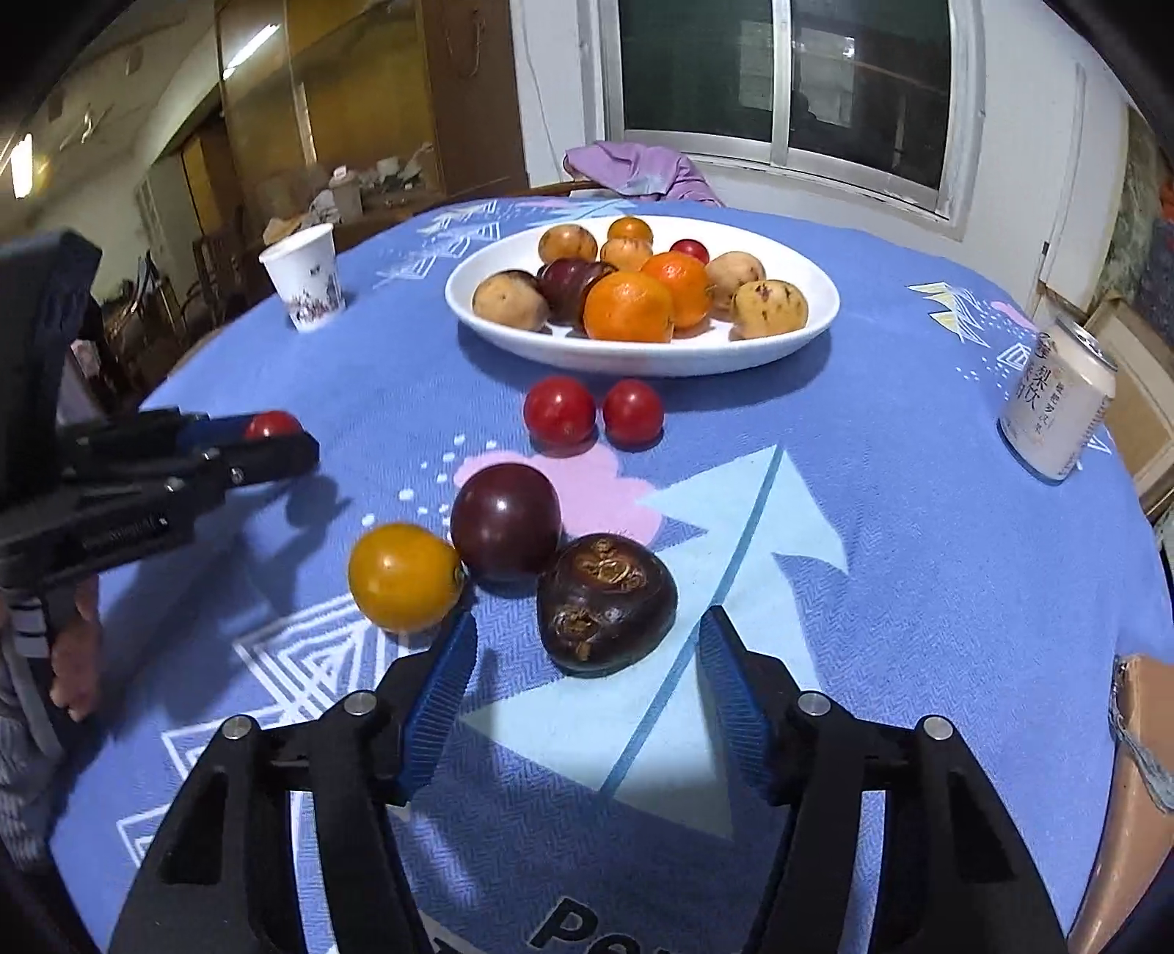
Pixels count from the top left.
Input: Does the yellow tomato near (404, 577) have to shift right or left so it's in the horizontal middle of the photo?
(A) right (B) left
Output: A
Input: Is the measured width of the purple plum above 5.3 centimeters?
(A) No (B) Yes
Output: A
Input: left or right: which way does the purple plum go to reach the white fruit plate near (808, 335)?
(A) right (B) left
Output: A
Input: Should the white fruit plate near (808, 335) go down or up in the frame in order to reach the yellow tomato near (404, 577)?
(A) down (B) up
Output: A
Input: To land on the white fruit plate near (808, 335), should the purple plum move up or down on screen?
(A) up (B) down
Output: A
